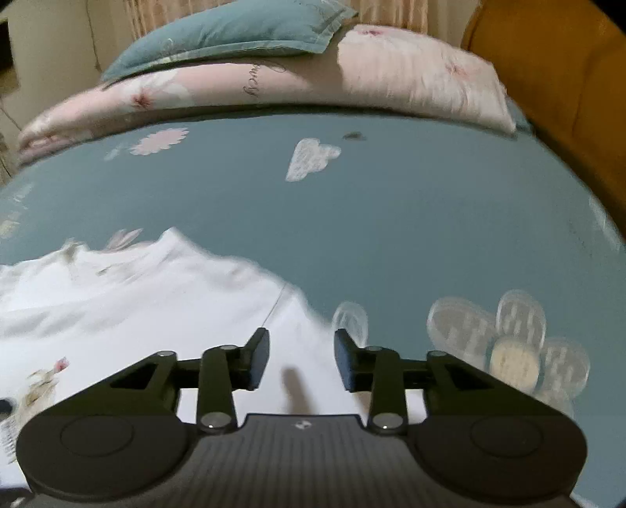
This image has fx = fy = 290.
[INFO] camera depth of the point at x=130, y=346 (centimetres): 19.8
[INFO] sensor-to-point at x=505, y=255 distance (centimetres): 24.3
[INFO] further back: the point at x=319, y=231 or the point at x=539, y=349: point at x=319, y=231
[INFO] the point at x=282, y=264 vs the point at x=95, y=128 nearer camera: point at x=282, y=264
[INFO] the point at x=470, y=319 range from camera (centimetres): 20.3
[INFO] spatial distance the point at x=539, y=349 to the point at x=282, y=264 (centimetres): 23.7
